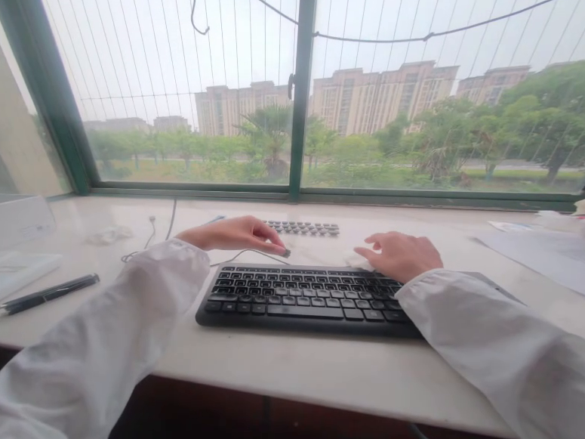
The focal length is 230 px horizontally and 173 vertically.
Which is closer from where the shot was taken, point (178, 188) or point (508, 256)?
point (508, 256)

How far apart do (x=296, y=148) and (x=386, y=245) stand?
568mm

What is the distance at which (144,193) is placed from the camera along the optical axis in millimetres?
987

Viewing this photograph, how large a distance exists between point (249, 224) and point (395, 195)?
727 mm

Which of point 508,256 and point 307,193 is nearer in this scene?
point 508,256

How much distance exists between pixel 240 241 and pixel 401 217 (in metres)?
0.58

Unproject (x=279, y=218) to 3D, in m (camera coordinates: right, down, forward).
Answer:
(-0.042, -0.006, 0.691)

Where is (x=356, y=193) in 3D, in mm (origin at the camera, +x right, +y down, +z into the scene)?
(229, -125, 899)

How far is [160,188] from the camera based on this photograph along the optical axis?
106.0 centimetres

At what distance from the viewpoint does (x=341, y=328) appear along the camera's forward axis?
11.28 inches

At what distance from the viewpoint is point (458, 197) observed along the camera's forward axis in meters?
0.90

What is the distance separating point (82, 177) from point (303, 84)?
1025 mm

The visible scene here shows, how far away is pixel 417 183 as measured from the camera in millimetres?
6841

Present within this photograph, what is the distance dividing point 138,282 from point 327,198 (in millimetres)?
750

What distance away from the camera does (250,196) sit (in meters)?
0.98

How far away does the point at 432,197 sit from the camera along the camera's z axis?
0.91m

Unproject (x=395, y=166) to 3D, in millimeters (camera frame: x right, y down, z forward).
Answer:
(2013, -1381, 4950)

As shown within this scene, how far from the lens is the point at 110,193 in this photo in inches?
38.85

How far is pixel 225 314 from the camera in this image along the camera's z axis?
0.940ft

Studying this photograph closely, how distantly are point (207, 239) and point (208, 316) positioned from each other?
126mm
